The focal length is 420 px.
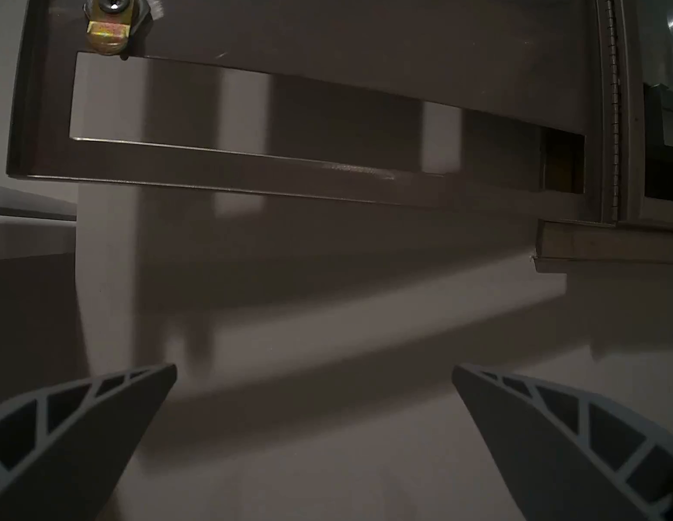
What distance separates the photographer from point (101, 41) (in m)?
0.144

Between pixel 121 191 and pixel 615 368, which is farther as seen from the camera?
pixel 615 368

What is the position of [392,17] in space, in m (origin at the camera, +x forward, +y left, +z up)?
(0.192, -0.028, 0.116)

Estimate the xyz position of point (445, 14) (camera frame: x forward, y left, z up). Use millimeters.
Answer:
(202, -56, 123)

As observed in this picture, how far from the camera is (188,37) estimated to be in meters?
0.162

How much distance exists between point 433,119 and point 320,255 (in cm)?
11.0

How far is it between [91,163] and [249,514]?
0.724 feet

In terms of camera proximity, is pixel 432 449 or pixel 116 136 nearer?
pixel 116 136

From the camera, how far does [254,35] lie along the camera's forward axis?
0.171m

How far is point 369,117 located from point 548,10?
0.122m

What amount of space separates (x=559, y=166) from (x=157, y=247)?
0.817 ft

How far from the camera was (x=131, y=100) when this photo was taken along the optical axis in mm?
222

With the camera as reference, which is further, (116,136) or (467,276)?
(467,276)

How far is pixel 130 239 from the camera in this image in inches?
8.91

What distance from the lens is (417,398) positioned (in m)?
0.265

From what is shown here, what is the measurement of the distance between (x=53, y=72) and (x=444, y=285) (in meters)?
0.232

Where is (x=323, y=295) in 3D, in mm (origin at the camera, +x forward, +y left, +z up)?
(250, 7, -21)

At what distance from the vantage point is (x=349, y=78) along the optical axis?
18.7 cm

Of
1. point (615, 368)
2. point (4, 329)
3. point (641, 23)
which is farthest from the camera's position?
point (615, 368)

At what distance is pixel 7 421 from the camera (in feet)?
0.215

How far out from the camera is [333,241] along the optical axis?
0.250m

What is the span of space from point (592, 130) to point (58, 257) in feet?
1.047

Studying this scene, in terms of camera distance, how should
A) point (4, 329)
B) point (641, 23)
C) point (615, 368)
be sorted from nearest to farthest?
point (4, 329) < point (641, 23) < point (615, 368)
